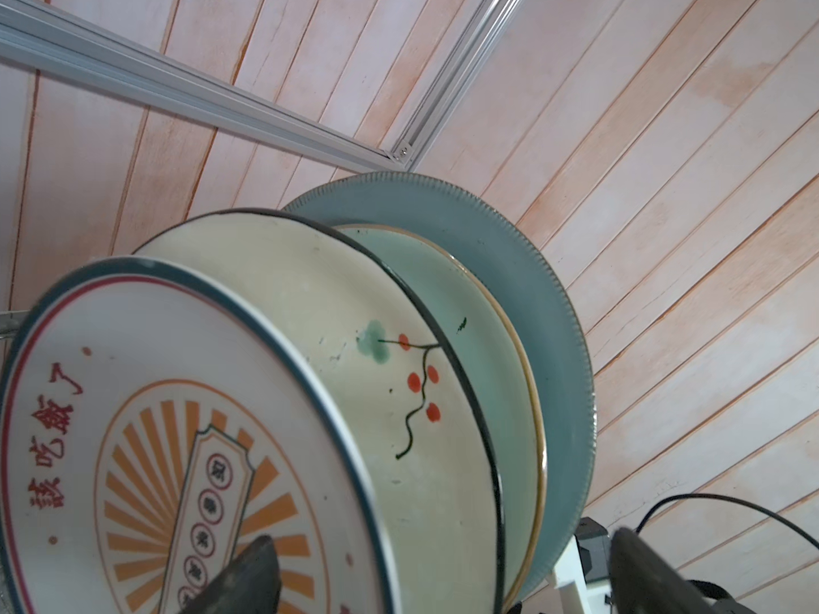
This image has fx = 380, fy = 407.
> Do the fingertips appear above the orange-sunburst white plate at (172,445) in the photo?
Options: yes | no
no
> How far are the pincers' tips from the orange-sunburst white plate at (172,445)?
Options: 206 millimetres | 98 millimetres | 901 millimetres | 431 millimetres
98 millimetres
